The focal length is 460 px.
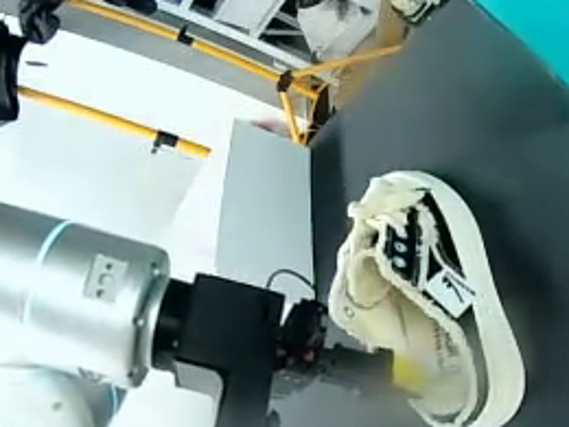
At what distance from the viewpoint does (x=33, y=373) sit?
27.4 cm

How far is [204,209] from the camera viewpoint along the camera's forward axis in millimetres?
684

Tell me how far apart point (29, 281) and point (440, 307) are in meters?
0.277

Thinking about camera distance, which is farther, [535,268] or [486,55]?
[486,55]

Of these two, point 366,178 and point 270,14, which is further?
point 270,14

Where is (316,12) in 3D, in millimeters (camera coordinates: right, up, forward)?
(110, 1134, 2433)

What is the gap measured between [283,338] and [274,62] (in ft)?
8.012

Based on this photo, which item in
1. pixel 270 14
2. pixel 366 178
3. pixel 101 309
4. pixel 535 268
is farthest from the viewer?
pixel 270 14

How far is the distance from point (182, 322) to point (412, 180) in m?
0.220

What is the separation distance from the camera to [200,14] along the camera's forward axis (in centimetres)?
231.6

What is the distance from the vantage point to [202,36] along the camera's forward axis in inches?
92.40

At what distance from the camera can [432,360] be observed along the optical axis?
12.08 inches

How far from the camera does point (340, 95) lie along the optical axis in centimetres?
238.8

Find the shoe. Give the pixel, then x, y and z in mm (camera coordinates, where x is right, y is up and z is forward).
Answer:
(427,292), at (101, -55, 311)

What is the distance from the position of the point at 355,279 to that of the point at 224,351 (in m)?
0.121

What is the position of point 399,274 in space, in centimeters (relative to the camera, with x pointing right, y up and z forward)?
(8.0, -4.3, 31.5)

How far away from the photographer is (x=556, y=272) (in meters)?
0.286

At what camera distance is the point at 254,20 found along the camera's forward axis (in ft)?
7.611
